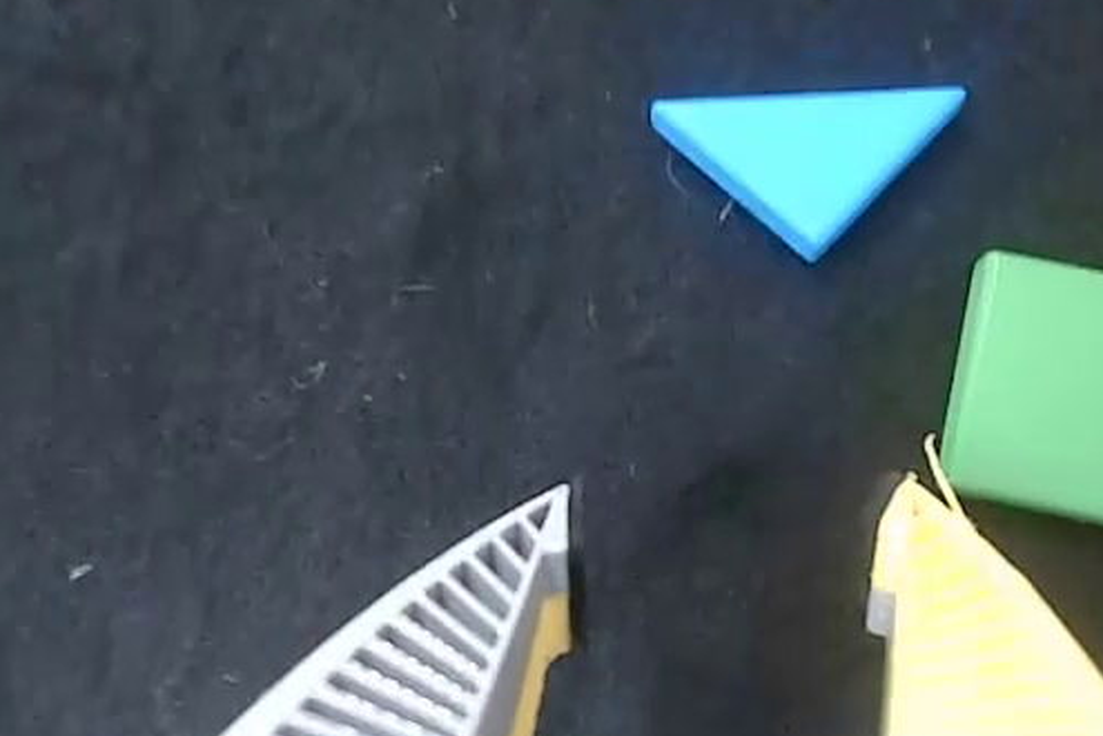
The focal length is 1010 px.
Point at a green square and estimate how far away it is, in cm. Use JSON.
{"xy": [1088, 389], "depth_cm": 14.2}
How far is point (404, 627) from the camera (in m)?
0.103
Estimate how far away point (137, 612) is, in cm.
15.7
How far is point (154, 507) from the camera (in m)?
0.159
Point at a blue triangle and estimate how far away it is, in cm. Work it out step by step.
Pixel: (809, 155)
Endpoints: (807, 91), (815, 261)
Apparent size = sqrt((815 - 807)**2 + (261 - 91)**2) = 170 px
True size ~ 2.7 cm
Distance from the camera = focal length * true size / apparent size = 1010 * 2.7 / 170 = 16.0 cm
